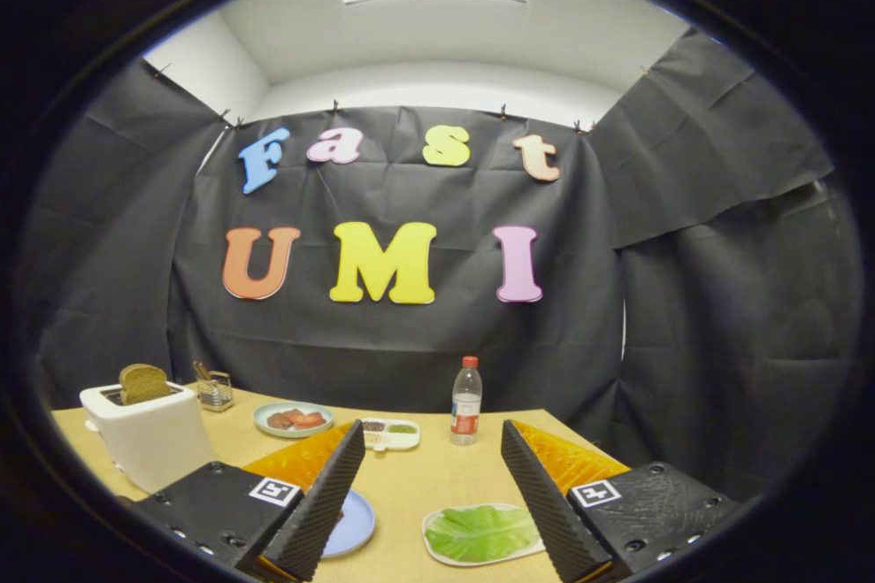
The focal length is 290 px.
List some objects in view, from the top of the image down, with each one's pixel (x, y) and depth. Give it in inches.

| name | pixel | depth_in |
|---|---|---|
| colorful foam letter | [447, 146] | 39.2 |
| colorful foam letter | [340, 146] | 37.5 |
| colorful foam letter | [534, 151] | 39.6 |
| colorful foam letter | [257, 157] | 35.1 |
| colorful foam letter | [406, 256] | 37.4 |
| colorful foam letter | [236, 280] | 33.3 |
| colorful foam letter | [518, 285] | 37.7 |
| plastic bottle | [467, 388] | 21.9 |
| white divided sauce dish | [378, 437] | 21.4 |

